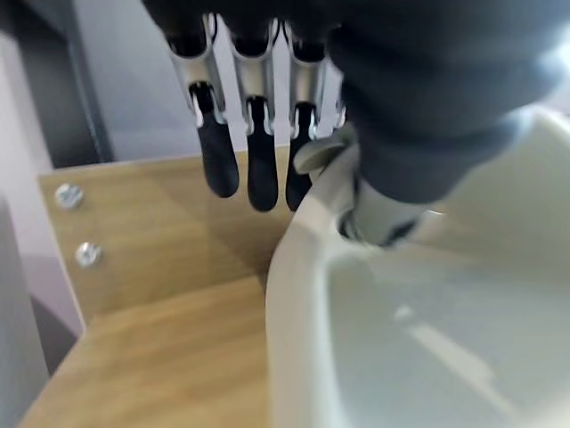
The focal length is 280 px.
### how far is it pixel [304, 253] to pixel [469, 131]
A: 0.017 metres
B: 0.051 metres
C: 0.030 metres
B

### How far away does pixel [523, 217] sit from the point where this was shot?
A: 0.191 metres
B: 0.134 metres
B

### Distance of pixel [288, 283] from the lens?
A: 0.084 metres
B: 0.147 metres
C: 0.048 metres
A

